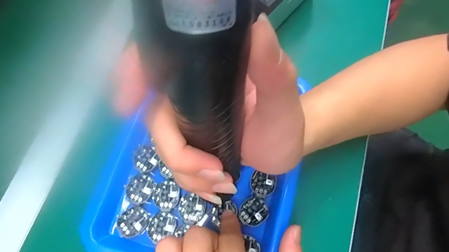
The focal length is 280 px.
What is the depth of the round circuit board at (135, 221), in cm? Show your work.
Opposite edges: (120, 234), (148, 213)
True size ~ 3.3 cm
Size in the image = sqrt((148 - 120)**2 + (234 - 213)**2) = 35 px
Distance = focal length * true size / size in the image = 280 * 3.3 / 35 = 26.4 cm
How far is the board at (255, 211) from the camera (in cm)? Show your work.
Opposite edges: (238, 211), (269, 211)
True size ~ 2.9 cm
Size in the image = 269 - 238 = 31 px
Distance = focal length * true size / size in the image = 280 * 2.9 / 31 = 26.2 cm
